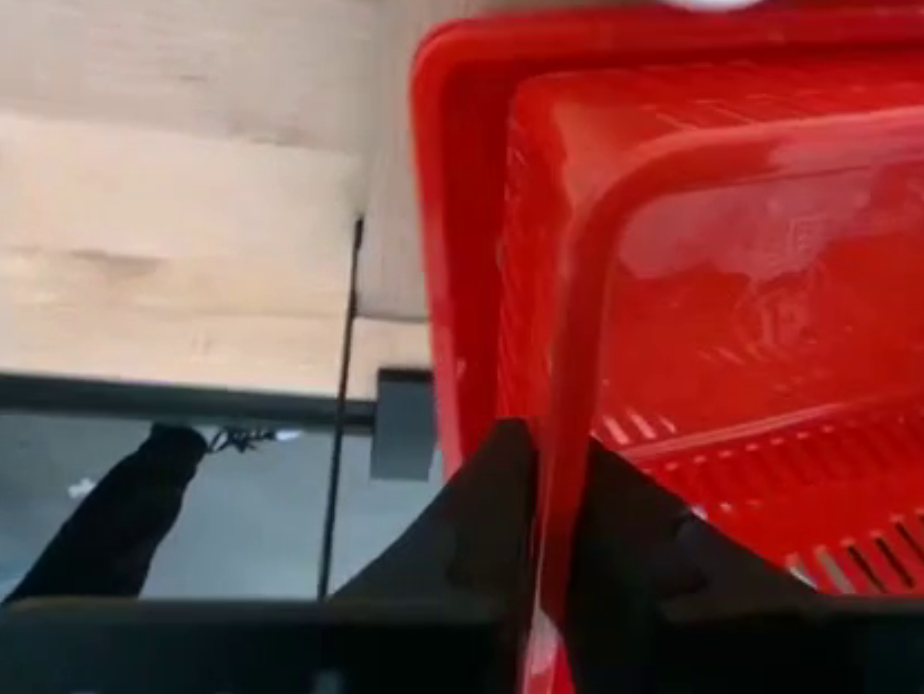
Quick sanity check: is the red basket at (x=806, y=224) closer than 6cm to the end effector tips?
no
